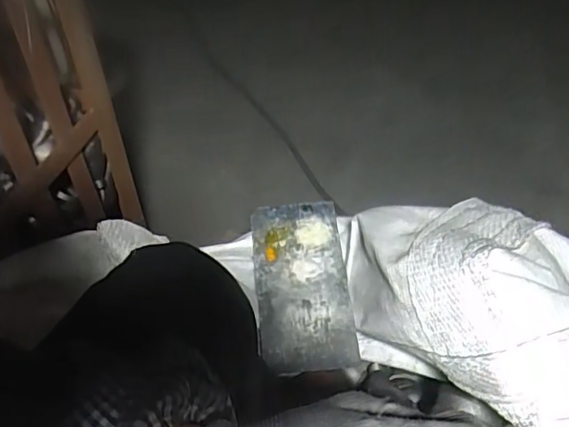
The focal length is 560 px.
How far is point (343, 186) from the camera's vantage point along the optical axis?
5.507 ft

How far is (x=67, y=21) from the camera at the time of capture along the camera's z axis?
2.934ft

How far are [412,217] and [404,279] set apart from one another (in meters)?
0.099

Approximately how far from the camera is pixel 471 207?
0.685m

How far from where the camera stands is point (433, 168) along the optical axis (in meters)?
1.622

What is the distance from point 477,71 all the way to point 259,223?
1060mm

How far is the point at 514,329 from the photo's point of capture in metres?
0.528

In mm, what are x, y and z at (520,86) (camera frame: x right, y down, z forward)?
(633, -340, 1542)

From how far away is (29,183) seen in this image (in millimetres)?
797

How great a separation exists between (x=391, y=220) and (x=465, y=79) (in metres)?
1.044

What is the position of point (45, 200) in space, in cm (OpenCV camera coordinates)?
(-35.6, -2.0, 82.5)

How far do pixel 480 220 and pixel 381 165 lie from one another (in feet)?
3.346

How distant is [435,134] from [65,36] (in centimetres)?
105.4

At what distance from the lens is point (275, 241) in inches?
29.32

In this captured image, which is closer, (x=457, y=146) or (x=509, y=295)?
(x=509, y=295)

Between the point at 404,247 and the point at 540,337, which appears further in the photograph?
the point at 404,247

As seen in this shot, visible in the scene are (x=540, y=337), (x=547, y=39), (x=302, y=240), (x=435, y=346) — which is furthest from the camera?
(x=547, y=39)

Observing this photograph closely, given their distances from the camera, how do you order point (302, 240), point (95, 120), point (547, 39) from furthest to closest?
point (547, 39), point (95, 120), point (302, 240)

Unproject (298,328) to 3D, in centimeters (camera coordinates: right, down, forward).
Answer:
(1.7, 14.1, 68.9)

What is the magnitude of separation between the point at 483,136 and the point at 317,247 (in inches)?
39.38

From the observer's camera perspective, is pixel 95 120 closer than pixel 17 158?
No

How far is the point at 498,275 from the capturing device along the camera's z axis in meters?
0.539

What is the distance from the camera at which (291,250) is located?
740 millimetres
